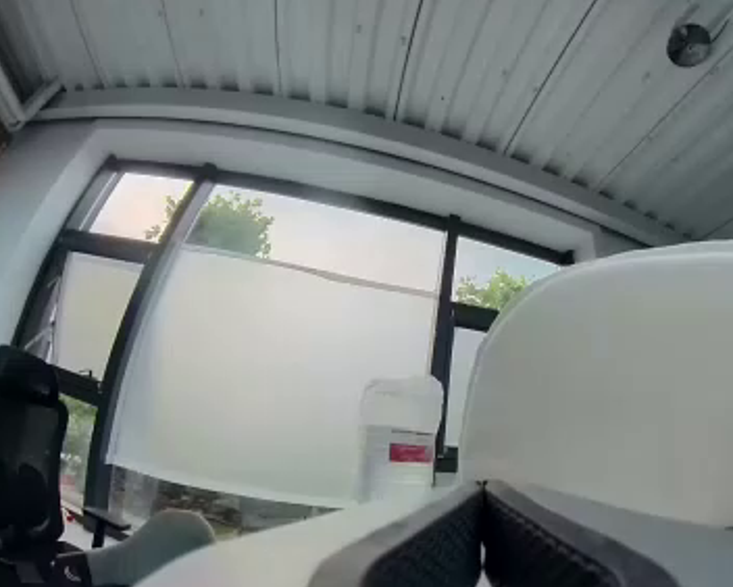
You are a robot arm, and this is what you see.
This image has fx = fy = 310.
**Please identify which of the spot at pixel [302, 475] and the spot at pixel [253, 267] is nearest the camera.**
The spot at pixel [302, 475].

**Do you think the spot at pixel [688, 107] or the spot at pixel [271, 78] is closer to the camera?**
The spot at pixel [688, 107].

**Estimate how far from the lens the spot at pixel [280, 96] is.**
1.90 m.

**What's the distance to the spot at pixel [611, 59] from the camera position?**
1.06 m.

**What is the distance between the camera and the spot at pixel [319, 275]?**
1.89 m.

